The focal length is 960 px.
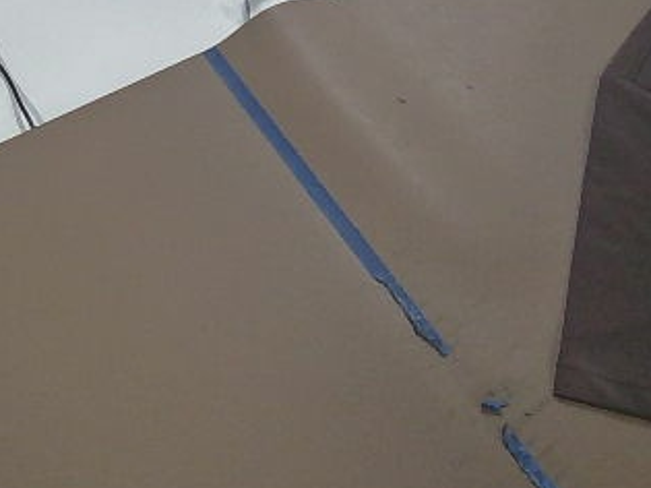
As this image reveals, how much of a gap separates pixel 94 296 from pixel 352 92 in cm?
20.7

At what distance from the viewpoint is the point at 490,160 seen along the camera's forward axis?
0.581 meters

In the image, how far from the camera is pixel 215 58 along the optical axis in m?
0.619

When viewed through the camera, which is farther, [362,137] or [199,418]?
[362,137]

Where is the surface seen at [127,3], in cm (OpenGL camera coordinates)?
(-16.5, 20.2, -79.3)

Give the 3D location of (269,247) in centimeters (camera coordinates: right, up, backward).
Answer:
(-3.2, -0.2, -54.4)

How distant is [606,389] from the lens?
50.4cm

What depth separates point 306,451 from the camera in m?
0.481

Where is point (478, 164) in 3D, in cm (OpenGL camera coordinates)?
(8.8, 4.6, -57.9)

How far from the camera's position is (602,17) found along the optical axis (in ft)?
2.112

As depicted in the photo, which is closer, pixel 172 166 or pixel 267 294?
pixel 267 294

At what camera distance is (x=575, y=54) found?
2.054ft

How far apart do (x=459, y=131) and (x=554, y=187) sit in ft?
0.211

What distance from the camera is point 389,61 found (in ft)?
2.034

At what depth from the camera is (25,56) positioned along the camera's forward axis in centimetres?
75.8

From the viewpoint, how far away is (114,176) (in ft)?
1.863

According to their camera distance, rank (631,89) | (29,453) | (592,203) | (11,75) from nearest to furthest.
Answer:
(29,453), (592,203), (631,89), (11,75)

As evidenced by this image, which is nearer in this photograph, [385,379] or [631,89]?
[385,379]

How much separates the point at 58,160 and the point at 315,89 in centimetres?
16.5

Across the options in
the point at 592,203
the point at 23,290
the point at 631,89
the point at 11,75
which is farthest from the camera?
the point at 11,75

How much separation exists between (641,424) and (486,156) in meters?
0.175

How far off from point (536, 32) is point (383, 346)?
0.810ft

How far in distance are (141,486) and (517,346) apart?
207mm
